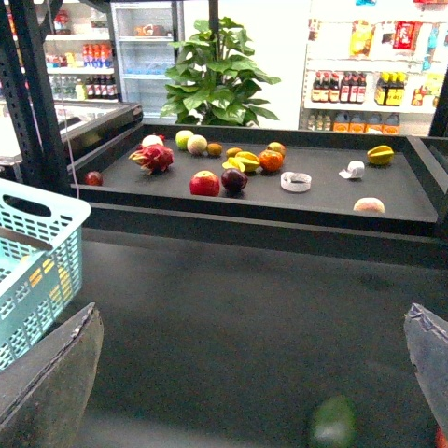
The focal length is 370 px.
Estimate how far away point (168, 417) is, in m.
0.540
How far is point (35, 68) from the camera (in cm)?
89.9
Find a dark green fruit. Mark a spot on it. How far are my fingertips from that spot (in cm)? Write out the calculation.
Where the fingertips would meet: pixel (243, 312), depth: about 10.0 cm
Dark green fruit: pixel (332, 423), depth: about 47.7 cm
Ahead = object depth - fingertip depth = 47.7 - 10.0 = 37.7 cm
Right of the fingertips: about 14.6 cm
Down from the fingertips: about 23.0 cm
Straight-line distance = sqrt(ahead^2 + right^2 + down^2) = sqrt(37.7^2 + 14.6^2 + 23.0^2) = 46.5 cm
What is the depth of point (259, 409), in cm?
54.8
